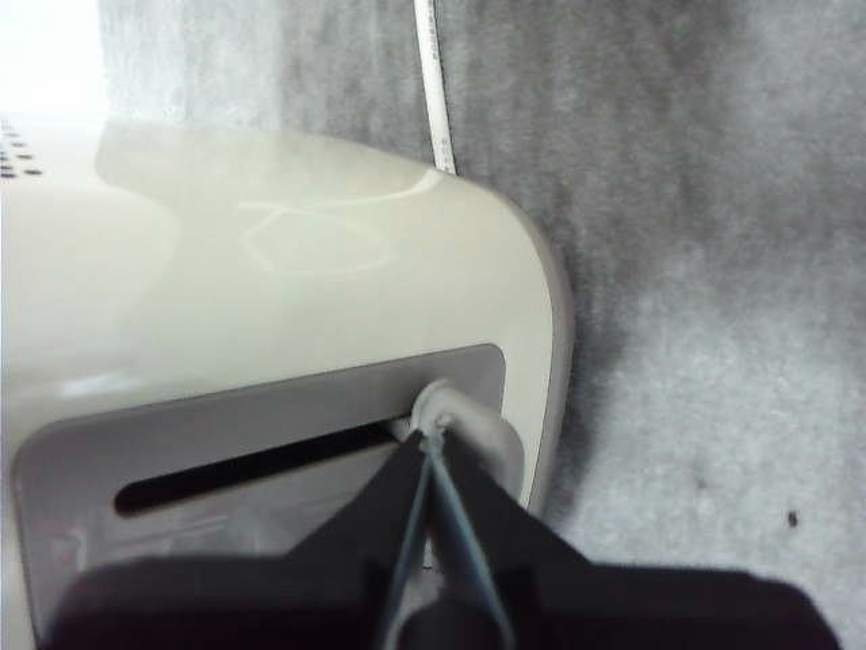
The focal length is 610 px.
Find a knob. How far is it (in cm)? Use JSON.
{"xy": [453, 415], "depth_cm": 13.9}
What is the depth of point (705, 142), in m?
0.155
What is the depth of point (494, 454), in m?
0.133
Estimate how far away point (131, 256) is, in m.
0.120
